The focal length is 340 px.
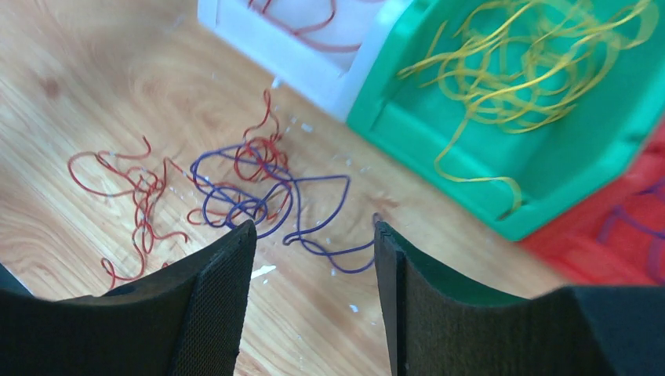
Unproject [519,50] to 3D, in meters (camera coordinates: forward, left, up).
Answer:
(0.230, -0.131, 0.093)

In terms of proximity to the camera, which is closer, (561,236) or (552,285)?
(561,236)

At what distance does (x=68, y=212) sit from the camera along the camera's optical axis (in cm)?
23.9

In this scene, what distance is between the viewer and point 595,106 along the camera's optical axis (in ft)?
0.605

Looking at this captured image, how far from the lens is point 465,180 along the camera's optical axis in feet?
0.602

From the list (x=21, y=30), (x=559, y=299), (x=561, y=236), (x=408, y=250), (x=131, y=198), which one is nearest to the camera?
(x=559, y=299)

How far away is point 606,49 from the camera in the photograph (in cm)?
20.3

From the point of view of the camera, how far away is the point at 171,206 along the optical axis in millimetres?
236

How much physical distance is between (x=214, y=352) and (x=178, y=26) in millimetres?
246

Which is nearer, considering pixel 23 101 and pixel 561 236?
pixel 561 236

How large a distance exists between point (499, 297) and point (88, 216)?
0.268 m

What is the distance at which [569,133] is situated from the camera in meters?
0.193

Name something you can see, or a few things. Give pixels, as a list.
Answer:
- purple strand (267,196)

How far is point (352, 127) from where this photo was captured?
0.202 meters

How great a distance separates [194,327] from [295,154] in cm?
16.5

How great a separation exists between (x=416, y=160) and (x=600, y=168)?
8.4cm

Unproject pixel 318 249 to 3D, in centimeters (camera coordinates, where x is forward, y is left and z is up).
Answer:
(22.6, 0.7, -4.2)

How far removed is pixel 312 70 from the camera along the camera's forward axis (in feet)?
0.650
